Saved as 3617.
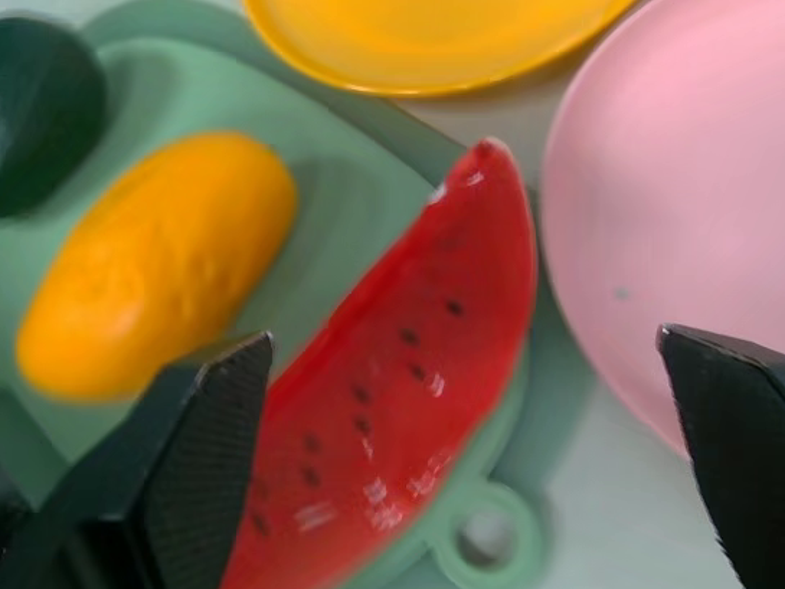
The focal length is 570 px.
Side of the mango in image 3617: left.
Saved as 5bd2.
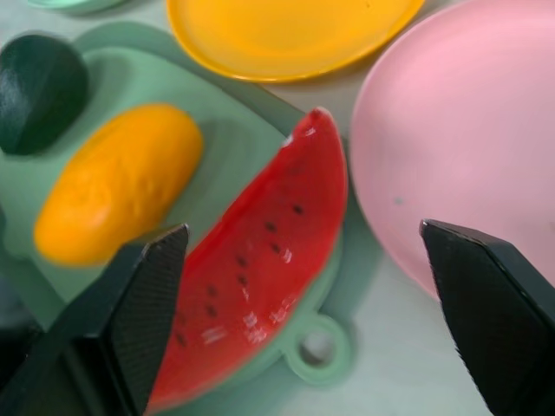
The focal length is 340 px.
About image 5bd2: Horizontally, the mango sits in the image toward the left.
